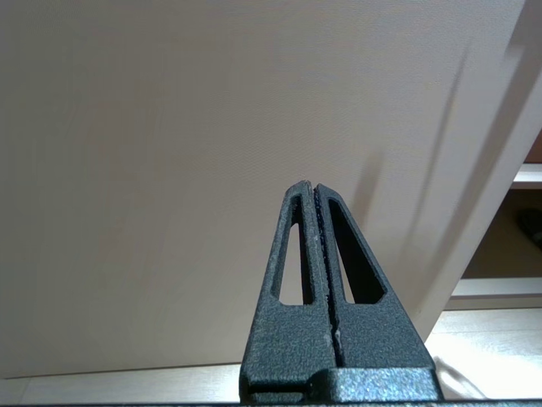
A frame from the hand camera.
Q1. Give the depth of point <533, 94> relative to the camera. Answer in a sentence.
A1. The distance from the camera to point <533, 94> is 18.1 in.

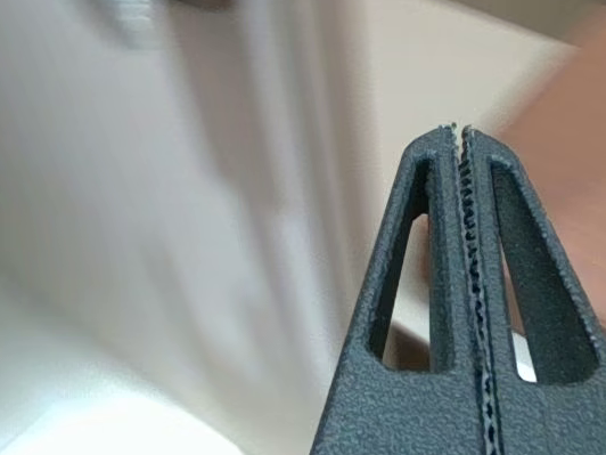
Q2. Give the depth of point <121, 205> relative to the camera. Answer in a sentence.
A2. The distance from the camera to point <121, 205> is 28.3 in.

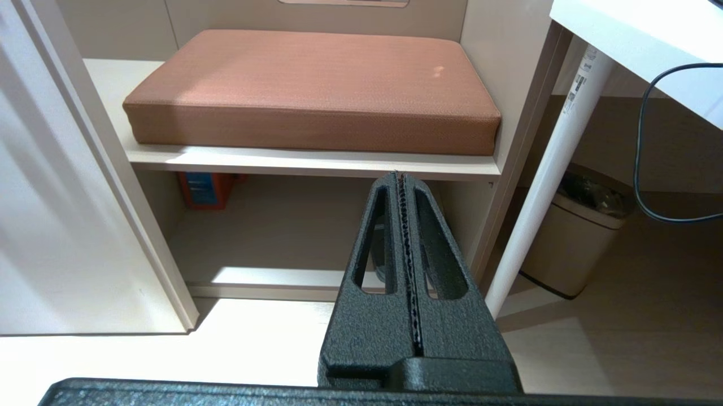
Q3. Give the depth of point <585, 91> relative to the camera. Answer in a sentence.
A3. The distance from the camera to point <585, 91> is 19.0 in.

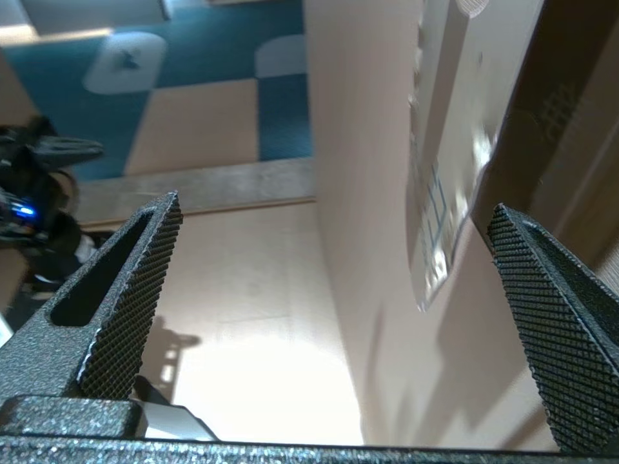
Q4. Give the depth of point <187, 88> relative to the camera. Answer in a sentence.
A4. The distance from the camera to point <187, 88> is 87.3 in.

